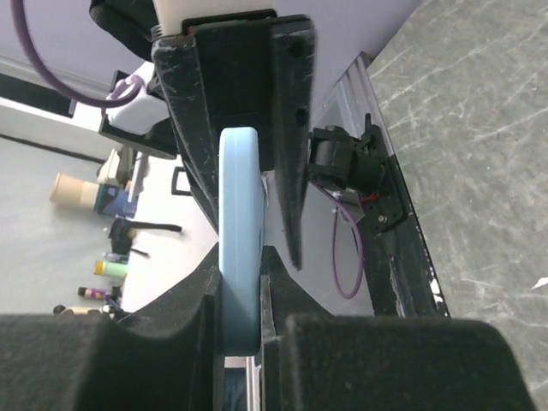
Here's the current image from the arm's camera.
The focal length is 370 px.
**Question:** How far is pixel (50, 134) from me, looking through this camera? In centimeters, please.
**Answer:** Approx. 305.5 cm.

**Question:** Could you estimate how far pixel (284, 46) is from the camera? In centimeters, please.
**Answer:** Approx. 17.5 cm.

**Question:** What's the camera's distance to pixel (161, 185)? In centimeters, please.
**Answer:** Approx. 297.5 cm.

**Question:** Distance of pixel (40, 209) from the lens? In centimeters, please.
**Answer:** Approx. 287.1 cm.

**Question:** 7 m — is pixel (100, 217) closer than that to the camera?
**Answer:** Yep.

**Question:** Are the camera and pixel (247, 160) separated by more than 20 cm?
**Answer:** Nope.

